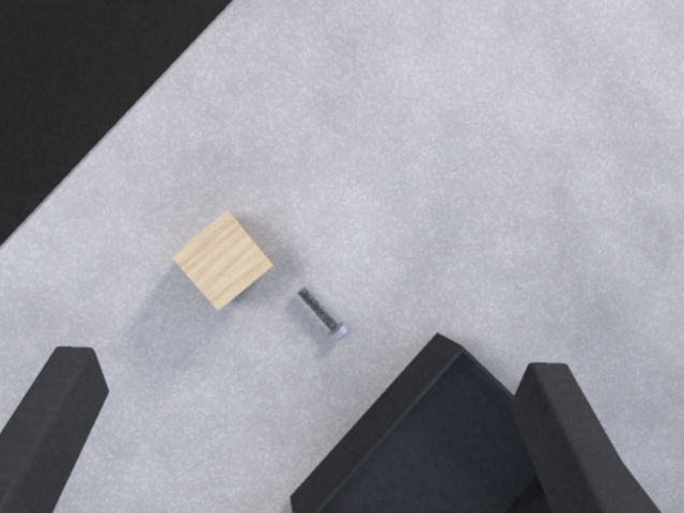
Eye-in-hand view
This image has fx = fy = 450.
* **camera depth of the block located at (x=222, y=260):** 21.1 cm
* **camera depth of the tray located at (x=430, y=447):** 27.1 cm
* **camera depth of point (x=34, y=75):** 55.4 cm
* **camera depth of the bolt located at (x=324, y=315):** 24.8 cm
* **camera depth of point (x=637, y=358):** 30.0 cm
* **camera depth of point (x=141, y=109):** 23.1 cm
